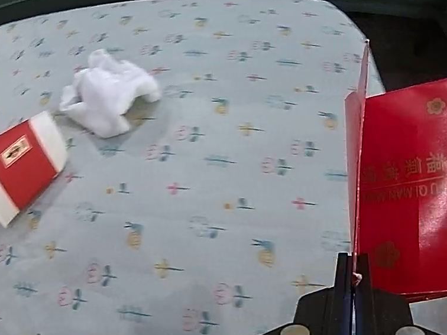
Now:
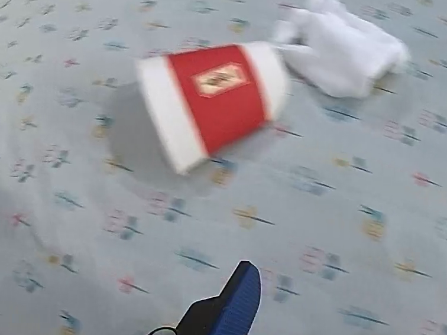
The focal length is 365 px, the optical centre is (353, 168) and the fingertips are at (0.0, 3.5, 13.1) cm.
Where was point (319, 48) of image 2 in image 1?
[88, 101]
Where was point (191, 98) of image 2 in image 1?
out of view
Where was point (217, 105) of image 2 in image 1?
[16, 171]
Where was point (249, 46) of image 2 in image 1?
[34, 117]
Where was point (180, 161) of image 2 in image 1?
[2, 220]
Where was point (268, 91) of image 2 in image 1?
[48, 150]
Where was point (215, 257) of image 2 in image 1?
[35, 284]
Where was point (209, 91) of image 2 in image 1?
[9, 163]
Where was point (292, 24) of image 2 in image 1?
[72, 87]
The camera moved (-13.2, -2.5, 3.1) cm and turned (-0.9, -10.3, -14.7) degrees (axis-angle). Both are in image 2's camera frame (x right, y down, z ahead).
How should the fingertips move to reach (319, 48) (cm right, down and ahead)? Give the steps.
In image 1: (88, 101)
Lens distortion: too large to triangulate
Depth ≈ 25.0 cm
Right of the camera ≈ -2.4 cm
Down from the camera ≈ -8.6 cm
Offset = (right, down, depth) - fingertips = (-2.4, -8.6, 25.0) - (0.0, 3.5, 13.1) = (-2.4, -12.1, 11.9) cm
If I closed now, would that point be between the fingertips? no
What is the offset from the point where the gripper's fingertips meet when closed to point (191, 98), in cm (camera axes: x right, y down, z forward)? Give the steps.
In image 1: out of view, so can't triangulate
Depth ≈ 18.8 cm
Right of the camera ≈ -9.1 cm
Down from the camera ≈ -3.9 cm
Offset = (right, down, depth) - fingertips = (-9.1, -3.9, 18.8) - (0.0, 3.5, 13.1) = (-9.1, -7.4, 5.7) cm
If I closed now, would that point be between the fingertips? no
